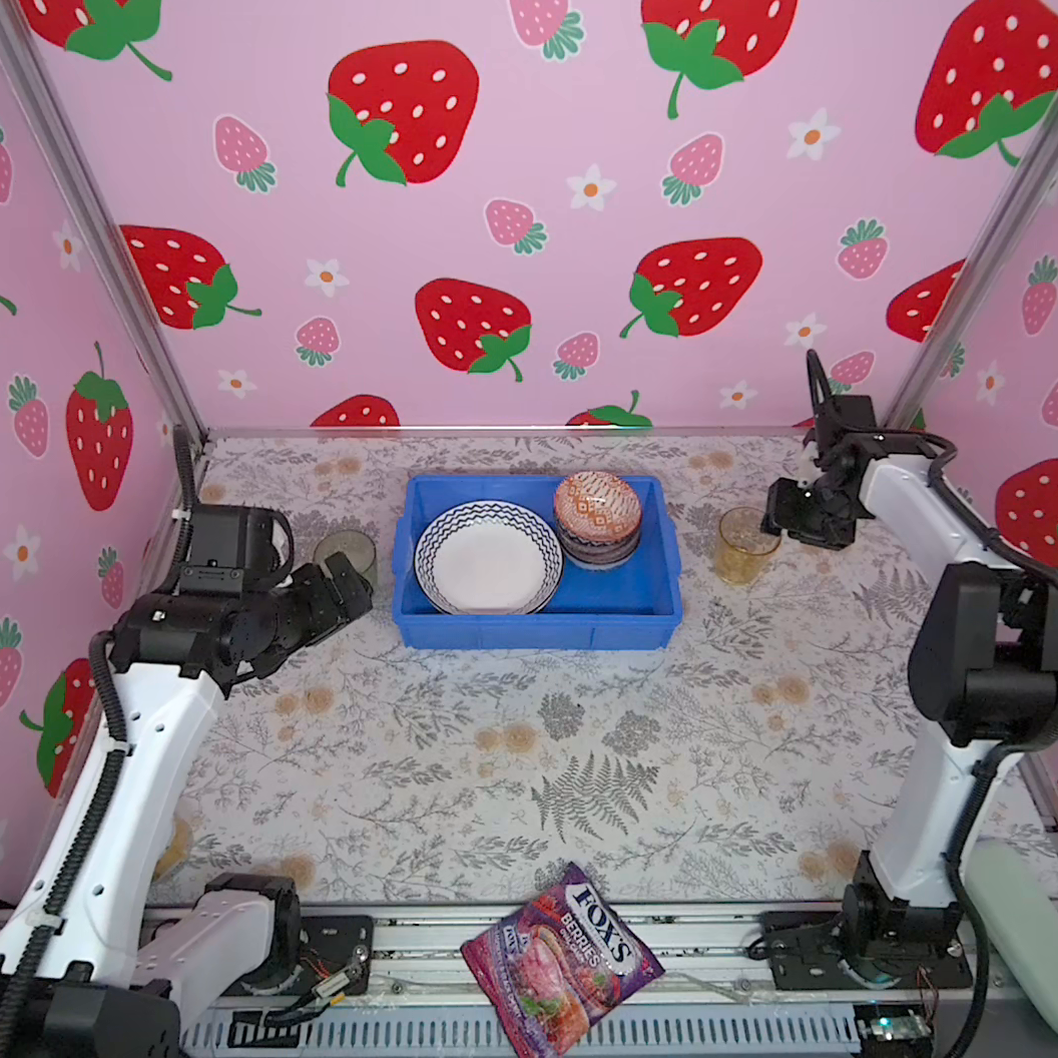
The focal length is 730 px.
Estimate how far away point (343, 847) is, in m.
0.830
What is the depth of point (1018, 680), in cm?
54.1
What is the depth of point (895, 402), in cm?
123.1
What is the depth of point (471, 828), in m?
0.841
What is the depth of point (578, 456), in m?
1.213
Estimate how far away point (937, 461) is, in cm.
68.1
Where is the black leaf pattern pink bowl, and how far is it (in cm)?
(603, 563), 99.4 cm
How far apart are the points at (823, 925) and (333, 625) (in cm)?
59.8
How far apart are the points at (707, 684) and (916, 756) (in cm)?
34.4
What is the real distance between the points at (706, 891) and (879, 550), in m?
0.570
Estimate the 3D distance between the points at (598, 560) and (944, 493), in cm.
44.4
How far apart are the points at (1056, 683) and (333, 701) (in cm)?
75.6
